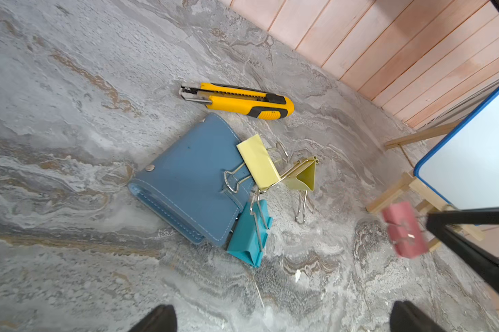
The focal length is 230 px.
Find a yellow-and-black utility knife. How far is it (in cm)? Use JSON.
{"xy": [249, 102], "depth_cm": 26.9}
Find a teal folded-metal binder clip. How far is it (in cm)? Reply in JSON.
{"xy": [249, 238], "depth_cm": 19.4}
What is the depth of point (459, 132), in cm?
28.7
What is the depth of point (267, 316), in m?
0.202
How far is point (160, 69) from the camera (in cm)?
23.3
